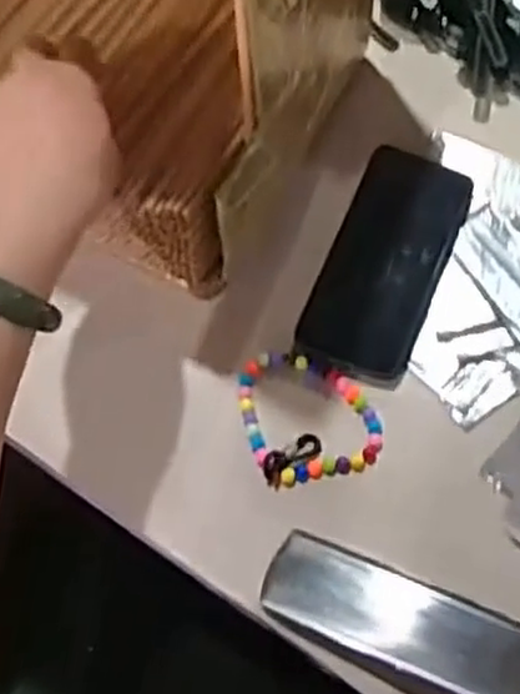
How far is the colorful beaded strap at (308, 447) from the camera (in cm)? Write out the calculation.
Opposite edges: (242, 422), (382, 422)
Actual size parallel to the image plane ~ 9.6 cm
Size in pixels = 382 - 242 = 140 px
Focal length ~ 880 px
Depth = focal length * actual size / size in pixels = 880 * 9.6 / 140 = 60.3 cm
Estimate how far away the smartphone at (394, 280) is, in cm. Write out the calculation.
Opposite edges: (426, 158), (340, 371)
Actual size parallel to the image plane ~ 16.3 cm
Size in pixels = sqrt((426 - 340)**2 + (371 - 158)**2) = 230 px
Depth = focal length * actual size / size in pixels = 880 * 16.3 / 230 = 62.4 cm
